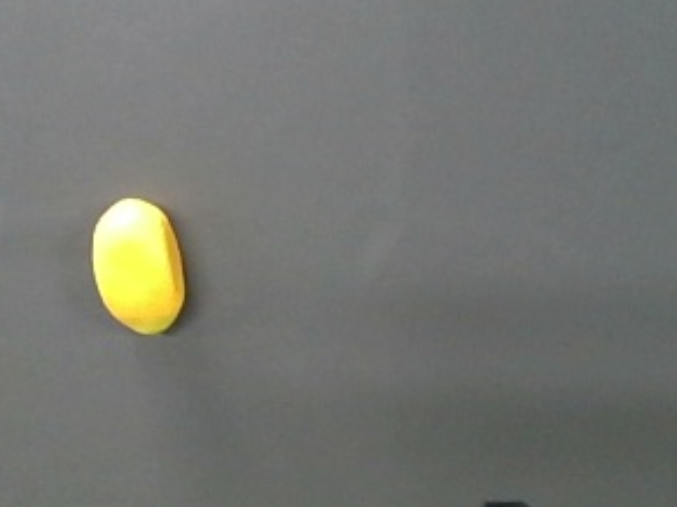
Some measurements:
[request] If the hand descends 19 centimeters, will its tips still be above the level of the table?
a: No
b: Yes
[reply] b
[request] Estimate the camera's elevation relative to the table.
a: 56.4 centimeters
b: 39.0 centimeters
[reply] a
